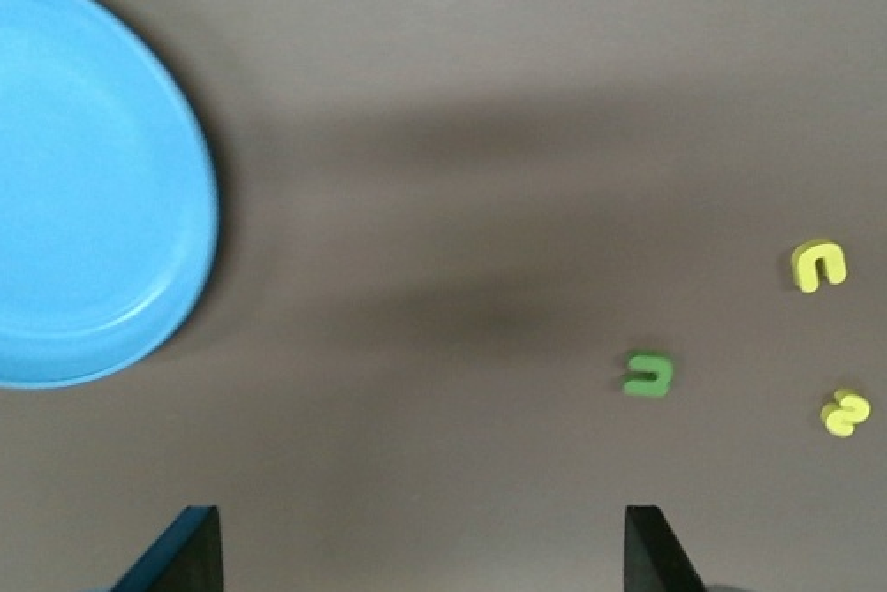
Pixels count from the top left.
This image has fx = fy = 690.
> What planar nudge makes the fingers point straight at the blue plate seen at (22, 166), in cm? Use signs: + is right and up.
[-19.8, 9.3]
> What distance along the pointing axis separates the jaws from the blue plate seen at (22, 166), in cm?
16.1
